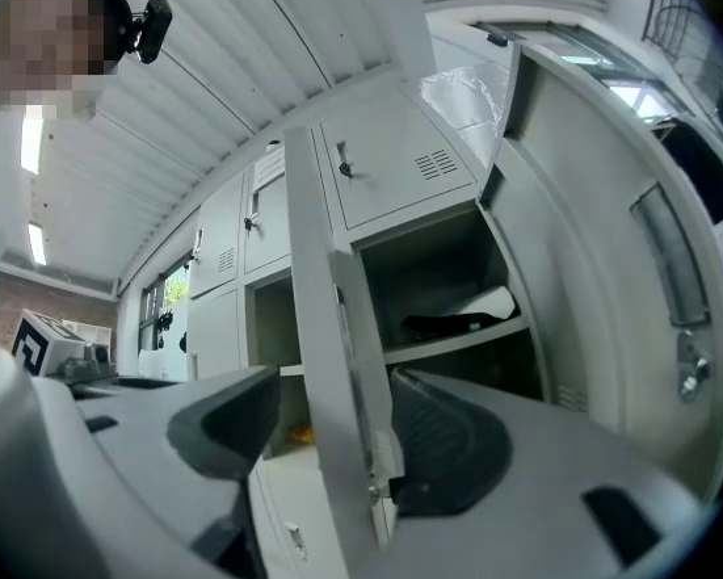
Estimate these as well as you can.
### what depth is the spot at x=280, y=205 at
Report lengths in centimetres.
46.1 centimetres.

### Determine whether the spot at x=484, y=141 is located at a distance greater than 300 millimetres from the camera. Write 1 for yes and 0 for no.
1

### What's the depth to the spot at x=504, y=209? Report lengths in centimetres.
25.4 centimetres.

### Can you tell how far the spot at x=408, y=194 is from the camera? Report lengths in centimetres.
34.9 centimetres.

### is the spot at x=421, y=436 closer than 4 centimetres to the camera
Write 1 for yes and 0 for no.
0

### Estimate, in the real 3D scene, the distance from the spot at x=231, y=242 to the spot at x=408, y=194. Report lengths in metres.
0.498 metres.

